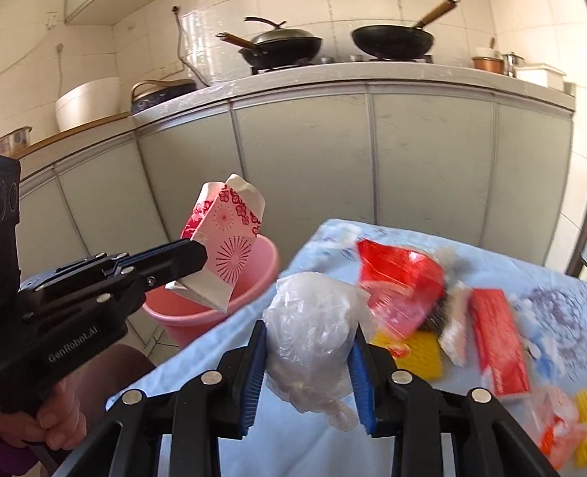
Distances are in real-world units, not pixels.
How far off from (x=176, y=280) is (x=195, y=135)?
773 mm

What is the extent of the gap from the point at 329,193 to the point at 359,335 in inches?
29.30

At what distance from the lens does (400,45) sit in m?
0.69

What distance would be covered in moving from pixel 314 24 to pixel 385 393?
1.39 meters

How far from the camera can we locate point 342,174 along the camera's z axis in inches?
30.71

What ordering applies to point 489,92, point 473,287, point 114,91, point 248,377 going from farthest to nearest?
1. point 114,91
2. point 489,92
3. point 473,287
4. point 248,377

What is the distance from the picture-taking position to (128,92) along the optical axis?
4.003 ft

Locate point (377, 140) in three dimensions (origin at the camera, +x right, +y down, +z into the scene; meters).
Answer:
(0.234, -0.282, 0.709)

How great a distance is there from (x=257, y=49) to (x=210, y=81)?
0.55 m

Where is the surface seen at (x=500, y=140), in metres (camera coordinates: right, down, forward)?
(0.626, -0.316, 0.616)

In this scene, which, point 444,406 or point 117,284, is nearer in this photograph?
point 444,406

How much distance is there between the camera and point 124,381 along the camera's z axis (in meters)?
0.26

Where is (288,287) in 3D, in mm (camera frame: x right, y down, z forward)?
(-2, 21, 117)

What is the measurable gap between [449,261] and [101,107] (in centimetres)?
119.9

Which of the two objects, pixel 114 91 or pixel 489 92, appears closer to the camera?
pixel 489 92

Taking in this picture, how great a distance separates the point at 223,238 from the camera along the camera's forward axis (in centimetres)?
17.3

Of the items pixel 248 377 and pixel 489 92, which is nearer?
pixel 248 377

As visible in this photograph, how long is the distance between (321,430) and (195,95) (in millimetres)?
848

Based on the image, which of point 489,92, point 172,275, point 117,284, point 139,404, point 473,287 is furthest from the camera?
point 489,92

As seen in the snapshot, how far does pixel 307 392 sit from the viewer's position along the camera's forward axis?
0.10 meters

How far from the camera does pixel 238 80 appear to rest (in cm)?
66.6

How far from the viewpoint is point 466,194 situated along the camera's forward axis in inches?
28.71

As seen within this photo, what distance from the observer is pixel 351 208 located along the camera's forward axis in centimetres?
82.9
